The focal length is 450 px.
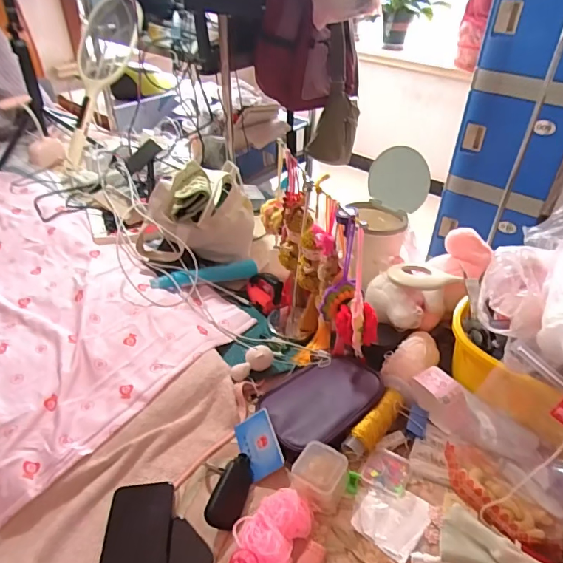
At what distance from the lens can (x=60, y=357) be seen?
720mm

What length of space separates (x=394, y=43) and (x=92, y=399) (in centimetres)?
248.8

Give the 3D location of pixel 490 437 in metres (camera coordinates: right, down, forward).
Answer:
(0.284, 0.213, 0.613)

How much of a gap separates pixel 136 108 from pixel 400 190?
1314 mm

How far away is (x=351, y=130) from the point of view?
53.85 inches

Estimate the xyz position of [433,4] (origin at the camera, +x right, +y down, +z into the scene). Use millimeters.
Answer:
(798, -1459, 2368)

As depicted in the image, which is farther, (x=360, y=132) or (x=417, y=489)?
(x=360, y=132)

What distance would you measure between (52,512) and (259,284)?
51.5cm

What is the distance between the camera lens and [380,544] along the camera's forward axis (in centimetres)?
52.0

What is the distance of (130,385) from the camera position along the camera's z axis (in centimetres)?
68.0

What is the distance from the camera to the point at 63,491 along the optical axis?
57.3cm

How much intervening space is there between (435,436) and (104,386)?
0.489 metres

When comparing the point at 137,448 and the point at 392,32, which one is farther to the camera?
the point at 392,32

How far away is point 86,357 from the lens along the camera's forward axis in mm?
714

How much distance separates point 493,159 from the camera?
60.21 inches

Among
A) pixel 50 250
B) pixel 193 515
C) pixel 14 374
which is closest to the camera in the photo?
pixel 193 515

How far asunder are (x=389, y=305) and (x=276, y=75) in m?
0.762

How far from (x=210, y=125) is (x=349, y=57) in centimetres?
45.8

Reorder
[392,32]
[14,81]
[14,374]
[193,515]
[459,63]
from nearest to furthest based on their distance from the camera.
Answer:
[193,515]
[14,374]
[14,81]
[459,63]
[392,32]

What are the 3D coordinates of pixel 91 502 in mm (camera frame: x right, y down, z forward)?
(-240, 279, 569)

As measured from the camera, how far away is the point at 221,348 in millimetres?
761

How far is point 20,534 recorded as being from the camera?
0.539m
